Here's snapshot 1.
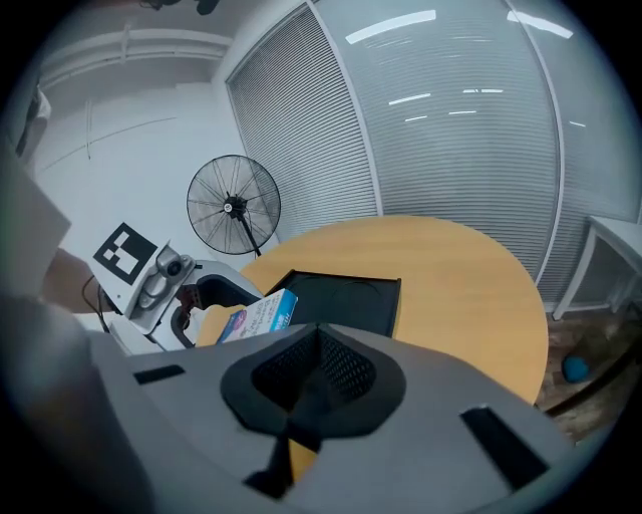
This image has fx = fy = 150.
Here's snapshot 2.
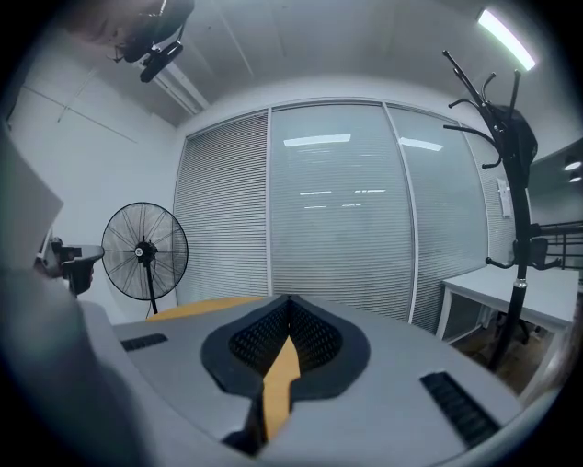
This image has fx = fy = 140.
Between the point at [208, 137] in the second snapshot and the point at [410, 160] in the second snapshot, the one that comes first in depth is the point at [410, 160] in the second snapshot.
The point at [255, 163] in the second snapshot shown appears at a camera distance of one hundred seven centimetres.
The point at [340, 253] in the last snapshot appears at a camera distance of ninety-three centimetres.
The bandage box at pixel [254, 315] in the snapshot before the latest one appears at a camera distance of sixteen centimetres.
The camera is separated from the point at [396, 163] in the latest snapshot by eighty-seven centimetres.
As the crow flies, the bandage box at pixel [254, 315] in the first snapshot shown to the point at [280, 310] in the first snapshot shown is four centimetres.
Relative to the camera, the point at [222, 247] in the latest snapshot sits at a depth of one hundred nine centimetres.
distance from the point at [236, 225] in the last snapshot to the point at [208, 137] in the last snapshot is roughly one hundred seven centimetres
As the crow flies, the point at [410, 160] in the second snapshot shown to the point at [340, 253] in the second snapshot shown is ninety-seven centimetres.
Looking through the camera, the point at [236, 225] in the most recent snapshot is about one hundred seven centimetres away.
